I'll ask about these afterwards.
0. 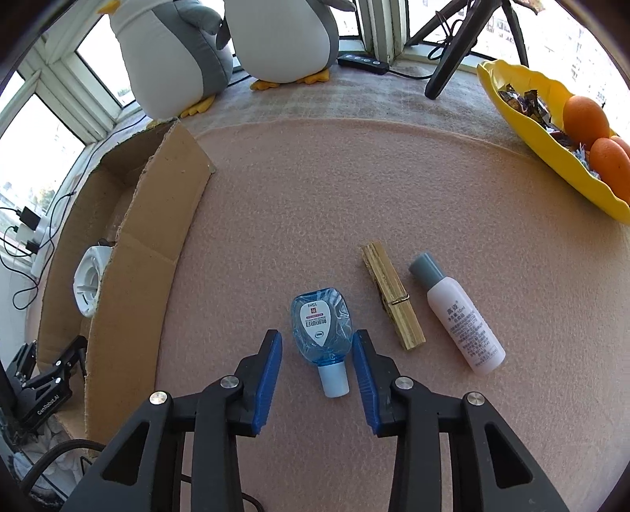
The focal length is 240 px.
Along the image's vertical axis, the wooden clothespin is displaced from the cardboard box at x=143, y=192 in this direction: down.
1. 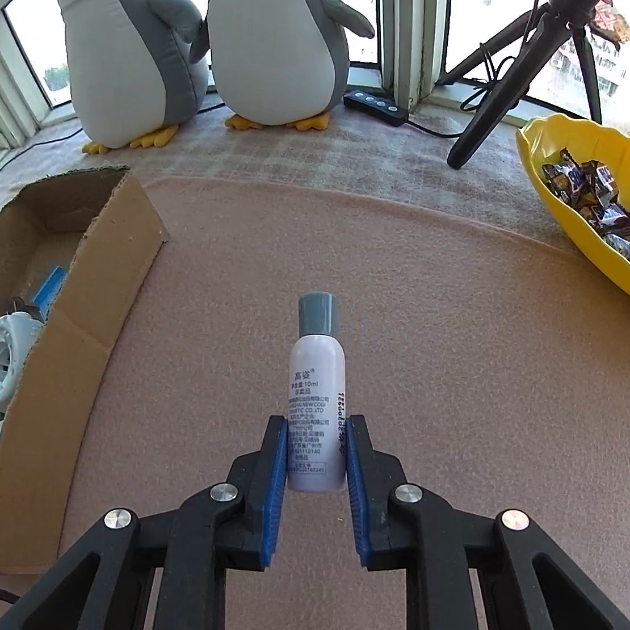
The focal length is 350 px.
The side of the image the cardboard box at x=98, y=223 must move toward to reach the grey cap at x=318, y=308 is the right.
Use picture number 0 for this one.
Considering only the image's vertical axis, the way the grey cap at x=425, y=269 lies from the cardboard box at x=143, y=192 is down.
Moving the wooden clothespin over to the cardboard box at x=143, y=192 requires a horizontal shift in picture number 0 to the left.
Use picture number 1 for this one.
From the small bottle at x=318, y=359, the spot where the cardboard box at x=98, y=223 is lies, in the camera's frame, 4.7 inches to the left, 2.7 inches up and 1.6 inches forward.
